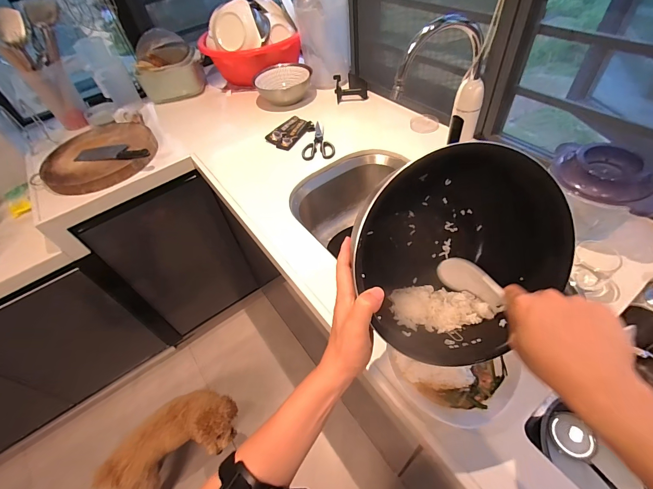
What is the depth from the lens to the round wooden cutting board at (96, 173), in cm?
104.1
